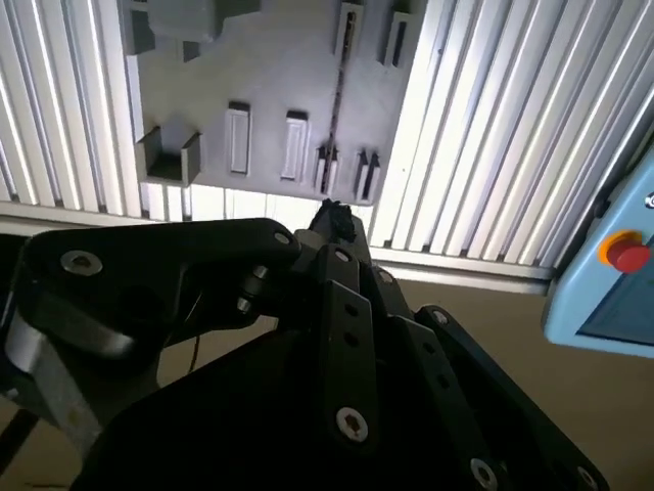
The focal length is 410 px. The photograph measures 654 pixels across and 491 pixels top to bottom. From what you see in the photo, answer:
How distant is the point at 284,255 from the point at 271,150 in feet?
0.83

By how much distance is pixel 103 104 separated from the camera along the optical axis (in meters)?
0.33

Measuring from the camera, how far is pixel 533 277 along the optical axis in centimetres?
43.2

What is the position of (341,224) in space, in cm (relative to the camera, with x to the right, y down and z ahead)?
(0.6, -0.7, 14.7)

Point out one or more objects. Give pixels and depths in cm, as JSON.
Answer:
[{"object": "tray", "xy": [265, 82], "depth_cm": 31.4}, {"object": "point", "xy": [333, 218], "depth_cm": 15.0}, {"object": "ram", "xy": [339, 92], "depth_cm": 31.8}, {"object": "red button", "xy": [624, 251], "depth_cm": 33.7}]

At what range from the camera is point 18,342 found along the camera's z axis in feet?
0.23

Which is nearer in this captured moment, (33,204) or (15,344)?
(15,344)

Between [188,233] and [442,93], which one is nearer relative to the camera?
[188,233]

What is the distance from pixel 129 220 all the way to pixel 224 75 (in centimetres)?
17.4

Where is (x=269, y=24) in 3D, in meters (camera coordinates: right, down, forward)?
(-0.041, -0.161, 0.292)

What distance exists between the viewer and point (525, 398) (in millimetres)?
94

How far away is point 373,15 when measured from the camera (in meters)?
0.29

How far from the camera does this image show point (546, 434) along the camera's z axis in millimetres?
84

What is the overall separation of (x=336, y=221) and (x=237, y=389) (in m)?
0.09

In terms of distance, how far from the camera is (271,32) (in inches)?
11.62

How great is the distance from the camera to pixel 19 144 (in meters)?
0.35

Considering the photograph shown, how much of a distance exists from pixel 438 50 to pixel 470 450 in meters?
0.31

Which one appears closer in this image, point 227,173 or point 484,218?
point 227,173
